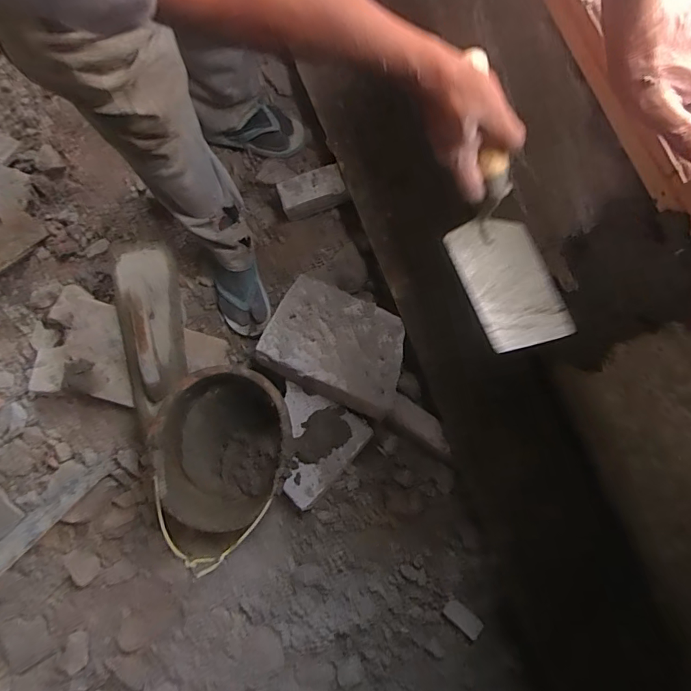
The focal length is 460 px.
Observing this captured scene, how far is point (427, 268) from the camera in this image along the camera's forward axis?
90.3 cm

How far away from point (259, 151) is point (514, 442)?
836mm

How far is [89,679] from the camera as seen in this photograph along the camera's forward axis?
85.7 centimetres

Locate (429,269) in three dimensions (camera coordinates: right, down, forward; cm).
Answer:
(16.7, -15.0, 90.2)

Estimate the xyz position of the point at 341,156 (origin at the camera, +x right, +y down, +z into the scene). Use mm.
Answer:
(-9, -398, 959)

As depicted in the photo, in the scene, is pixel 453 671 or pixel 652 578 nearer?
pixel 652 578

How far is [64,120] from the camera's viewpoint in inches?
43.76

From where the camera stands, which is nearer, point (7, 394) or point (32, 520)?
point (32, 520)

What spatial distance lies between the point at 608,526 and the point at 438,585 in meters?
0.323

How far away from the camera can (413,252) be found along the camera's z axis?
90.9cm

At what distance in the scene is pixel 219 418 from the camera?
2.900ft

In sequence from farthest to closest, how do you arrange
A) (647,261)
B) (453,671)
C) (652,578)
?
(453,671) > (652,578) > (647,261)

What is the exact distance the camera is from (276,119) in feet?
3.337

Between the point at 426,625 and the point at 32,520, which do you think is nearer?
the point at 32,520

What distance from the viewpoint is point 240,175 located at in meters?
1.062

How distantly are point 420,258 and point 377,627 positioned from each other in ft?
2.383

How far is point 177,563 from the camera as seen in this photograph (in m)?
0.932

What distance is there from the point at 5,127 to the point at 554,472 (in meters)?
1.444

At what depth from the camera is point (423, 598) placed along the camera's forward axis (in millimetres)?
869

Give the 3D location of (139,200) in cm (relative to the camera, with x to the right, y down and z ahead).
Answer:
(-47.4, -33.4, 104.9)

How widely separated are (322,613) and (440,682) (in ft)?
0.819

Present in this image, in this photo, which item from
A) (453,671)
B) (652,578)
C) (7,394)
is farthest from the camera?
(7,394)

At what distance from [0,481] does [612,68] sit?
122.1 cm
